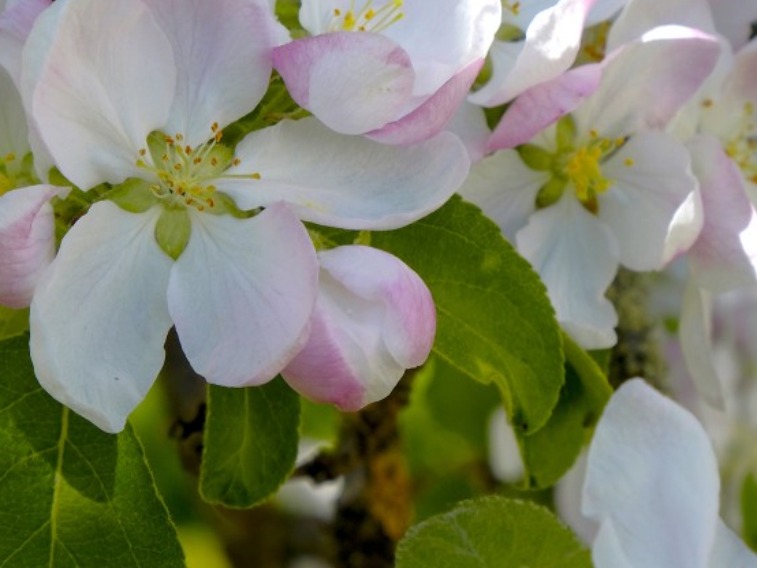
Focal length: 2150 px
A ruler laid along the pink-tinged petal seen at (x=345, y=176) would read about 2.3cm.
The physical width of the pink flower bud seen at (x=362, y=329) comes out to 1.5cm.
The camera's distance to the small green leaflet seen at (x=487, y=309) comes out to 21.3cm.
